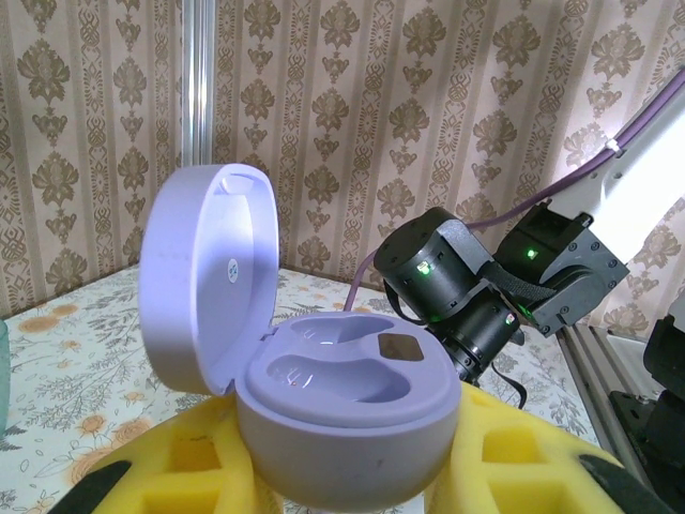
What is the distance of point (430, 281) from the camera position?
28.9 cm

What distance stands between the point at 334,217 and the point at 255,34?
0.35 metres

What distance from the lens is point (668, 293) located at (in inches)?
26.31

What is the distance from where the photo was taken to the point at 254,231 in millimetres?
98

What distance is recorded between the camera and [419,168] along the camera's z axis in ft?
2.36

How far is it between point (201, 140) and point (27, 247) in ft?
1.20

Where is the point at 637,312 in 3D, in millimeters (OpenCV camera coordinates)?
(486, 91, 689)

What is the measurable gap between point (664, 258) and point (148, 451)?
0.80 m

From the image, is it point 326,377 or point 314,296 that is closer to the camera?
point 326,377

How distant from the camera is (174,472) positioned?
2.51 inches

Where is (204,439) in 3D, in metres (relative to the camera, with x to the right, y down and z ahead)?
(-0.023, 0.029, 0.067)

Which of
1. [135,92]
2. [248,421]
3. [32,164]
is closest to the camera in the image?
[248,421]

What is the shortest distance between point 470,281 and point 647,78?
1.750 feet

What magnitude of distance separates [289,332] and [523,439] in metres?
0.05

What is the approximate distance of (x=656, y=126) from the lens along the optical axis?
289 millimetres

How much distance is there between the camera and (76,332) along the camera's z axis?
0.51m

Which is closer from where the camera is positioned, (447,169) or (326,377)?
(326,377)

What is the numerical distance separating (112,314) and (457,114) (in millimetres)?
597

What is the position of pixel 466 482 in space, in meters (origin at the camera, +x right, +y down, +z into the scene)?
(0.016, 0.030, 0.055)

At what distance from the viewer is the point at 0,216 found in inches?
19.69

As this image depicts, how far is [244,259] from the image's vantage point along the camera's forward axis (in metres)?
0.09

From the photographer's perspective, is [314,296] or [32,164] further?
[314,296]

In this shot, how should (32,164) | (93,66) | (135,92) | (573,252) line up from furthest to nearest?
(135,92), (93,66), (32,164), (573,252)
